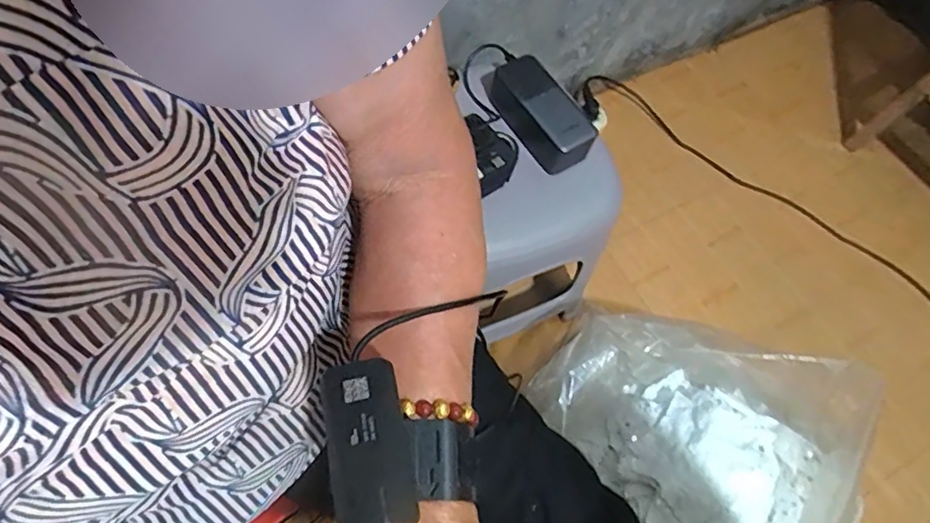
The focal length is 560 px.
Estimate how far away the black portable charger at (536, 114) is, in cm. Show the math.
Edges: (501, 65), (580, 161)
Actual span: about 14.1 cm
Apparent span = sqrt((580 - 501)^2 + (161 - 65)^2) = 124 px
Depth = focal length * actual span / apparent span = 560 * 14.1 / 124 = 63.7 cm
